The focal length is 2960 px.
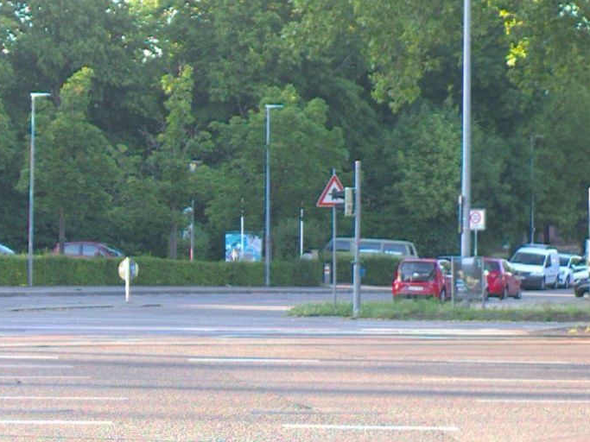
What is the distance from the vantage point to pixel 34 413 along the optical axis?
25838mm

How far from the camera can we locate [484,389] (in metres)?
30.1

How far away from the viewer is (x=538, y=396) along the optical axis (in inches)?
1153

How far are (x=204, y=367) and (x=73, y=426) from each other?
8463mm

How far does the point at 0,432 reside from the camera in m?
23.8

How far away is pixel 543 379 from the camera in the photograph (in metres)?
31.7

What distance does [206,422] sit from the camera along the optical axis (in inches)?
996

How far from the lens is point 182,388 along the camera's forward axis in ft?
97.1

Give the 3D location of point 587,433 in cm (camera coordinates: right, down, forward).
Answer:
(248, 179, 2513)

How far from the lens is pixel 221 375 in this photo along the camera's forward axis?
31518 mm

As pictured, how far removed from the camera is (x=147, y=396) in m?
28.2

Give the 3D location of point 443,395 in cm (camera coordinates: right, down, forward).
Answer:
(145, 170, 2915)

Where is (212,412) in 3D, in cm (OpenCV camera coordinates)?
(-74, 172, 2680)
